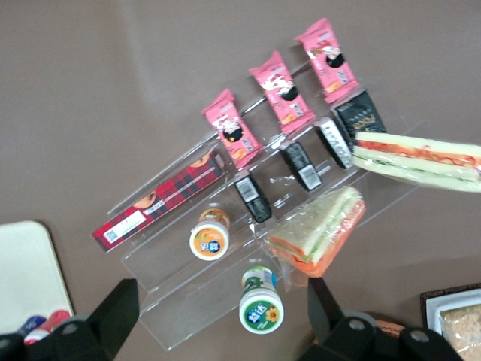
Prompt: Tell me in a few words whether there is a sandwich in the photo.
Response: Yes, there is.

Prompt: Is the gripper's aim off the spot at pixel (319, 229) by no more than 5 cm?
Response: no

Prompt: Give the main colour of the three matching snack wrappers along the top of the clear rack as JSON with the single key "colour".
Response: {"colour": "pink"}

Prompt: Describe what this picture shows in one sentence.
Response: A clear stepped rack on a grey-brown surface holds pink snack packets, small black packages, a red plaid box, two small white containers and packaged sandwiches, with dark gripper fingers at the bottom edge.

Prompt: In the wrist cam view, is the green-lidded jar at pixel (261, 308) up or down from where the gripper points, and by how much? [centimetres] Just the number. Use signs: + is down.
Response: 13.2

